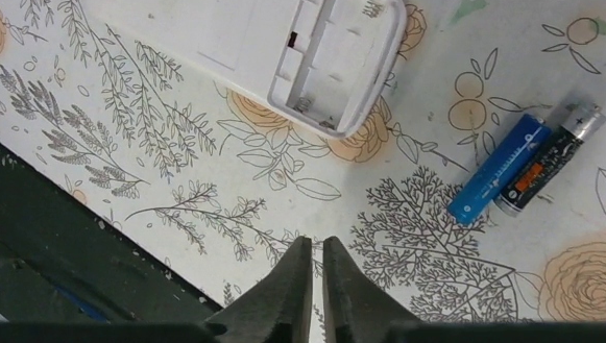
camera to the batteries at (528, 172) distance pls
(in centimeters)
The depth of the batteries at (528, 172) is 14.4 centimeters.
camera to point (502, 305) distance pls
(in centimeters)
The depth of point (502, 305) is 16.6 centimeters.
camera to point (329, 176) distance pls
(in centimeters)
The depth of point (329, 176) is 18.5 centimeters.
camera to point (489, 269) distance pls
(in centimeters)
The depth of point (489, 269) is 16.5 centimeters.
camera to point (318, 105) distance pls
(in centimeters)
The depth of point (318, 105) is 16.7 centimeters.
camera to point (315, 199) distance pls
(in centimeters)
The depth of point (315, 199) is 19.0 centimeters.
